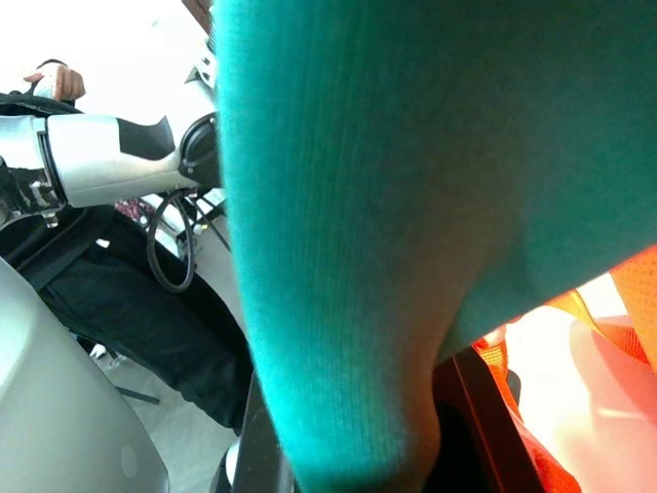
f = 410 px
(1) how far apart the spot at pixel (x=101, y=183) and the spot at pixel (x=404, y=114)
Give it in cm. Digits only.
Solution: 29.4
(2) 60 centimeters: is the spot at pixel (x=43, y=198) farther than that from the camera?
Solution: No.
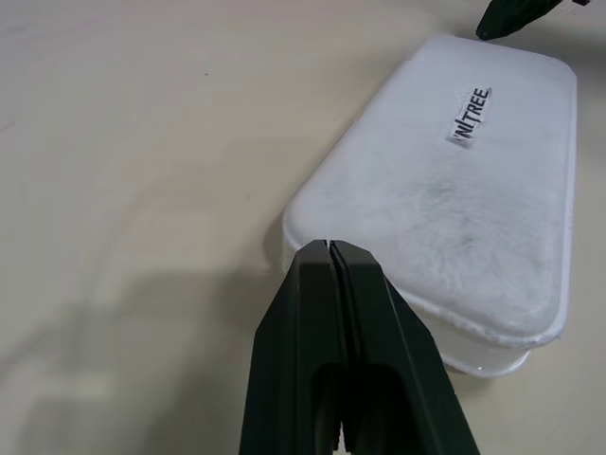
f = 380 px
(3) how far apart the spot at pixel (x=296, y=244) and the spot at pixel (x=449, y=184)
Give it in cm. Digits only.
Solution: 5.8
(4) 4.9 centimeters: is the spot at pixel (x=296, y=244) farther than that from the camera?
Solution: Yes.
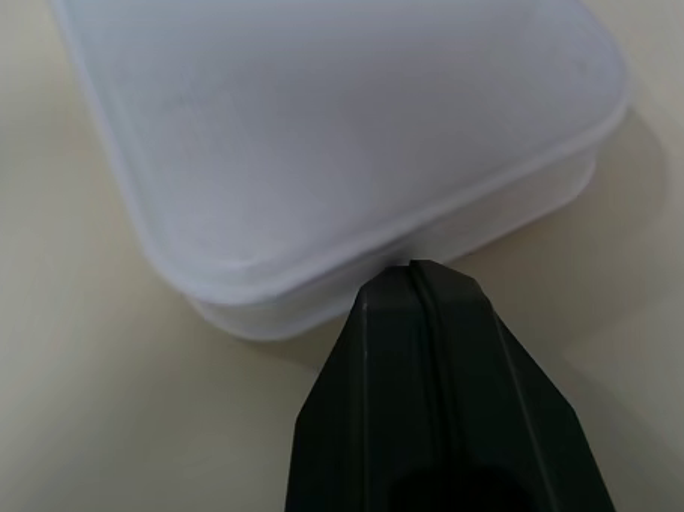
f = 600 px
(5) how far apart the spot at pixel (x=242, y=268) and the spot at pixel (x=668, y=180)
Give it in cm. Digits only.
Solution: 8.5
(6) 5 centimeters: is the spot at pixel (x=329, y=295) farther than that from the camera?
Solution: Yes.
